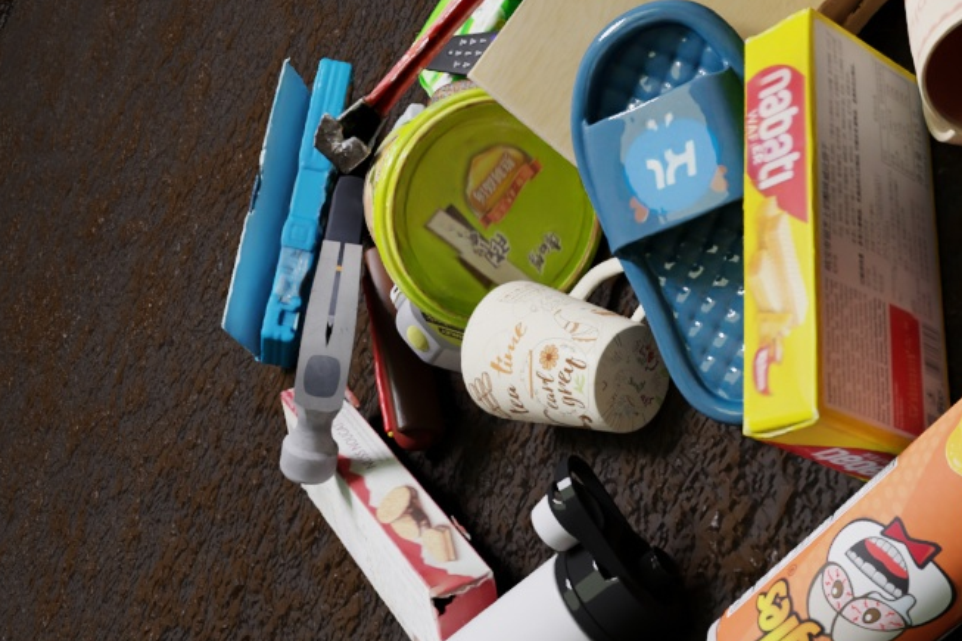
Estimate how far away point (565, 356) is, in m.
0.723
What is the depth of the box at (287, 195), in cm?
111.0
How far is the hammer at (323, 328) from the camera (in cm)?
95.0
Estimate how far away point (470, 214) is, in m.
0.790
